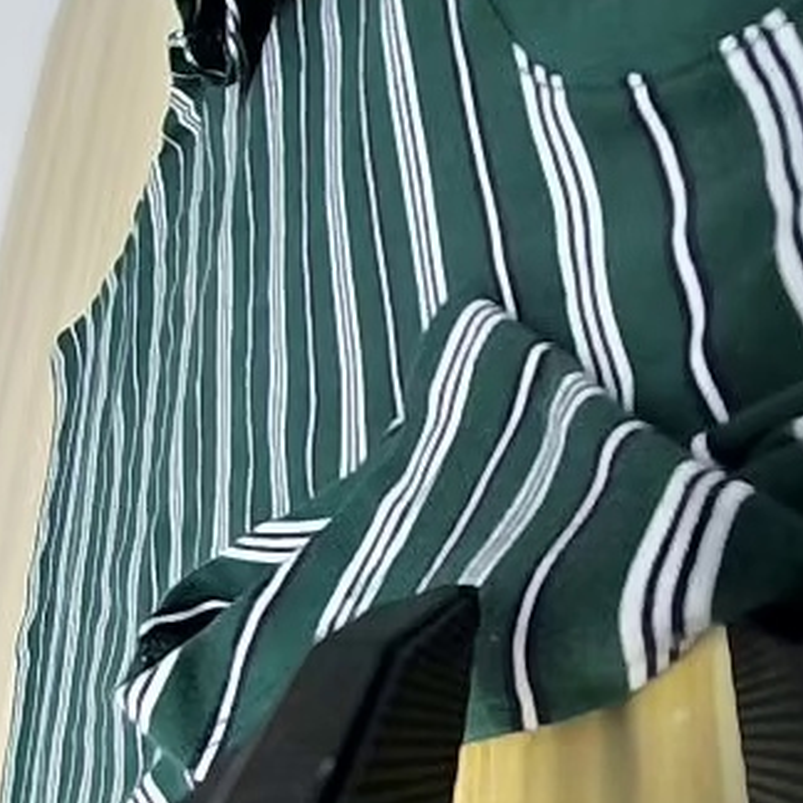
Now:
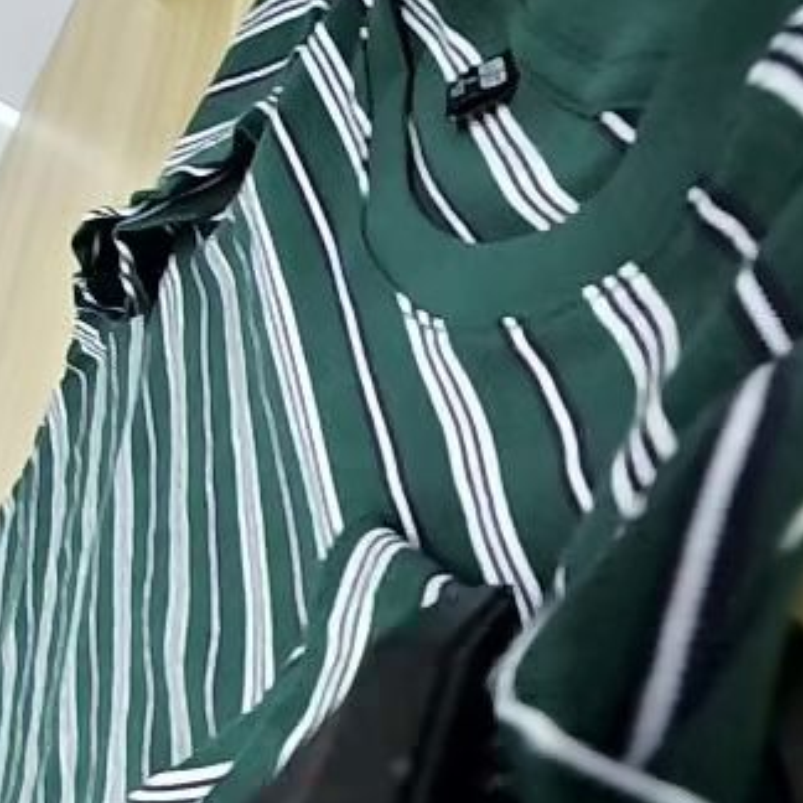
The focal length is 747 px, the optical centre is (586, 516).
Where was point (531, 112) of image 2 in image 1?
out of view
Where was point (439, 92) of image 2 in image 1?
out of view
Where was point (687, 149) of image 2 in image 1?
out of view
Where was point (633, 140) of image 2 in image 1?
out of view
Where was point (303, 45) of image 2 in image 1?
out of view
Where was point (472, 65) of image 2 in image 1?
out of view
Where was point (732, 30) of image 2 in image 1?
out of view
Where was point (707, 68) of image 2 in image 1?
out of view
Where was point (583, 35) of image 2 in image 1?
out of view
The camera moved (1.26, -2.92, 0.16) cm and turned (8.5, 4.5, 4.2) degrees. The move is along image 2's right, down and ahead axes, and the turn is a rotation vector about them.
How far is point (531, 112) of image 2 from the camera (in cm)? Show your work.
Match in image 1: out of view, so can't triangulate
Depth ≈ 15.9 cm
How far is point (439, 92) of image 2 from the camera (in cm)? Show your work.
Match in image 1: out of view, so can't triangulate
Depth ≈ 18.2 cm
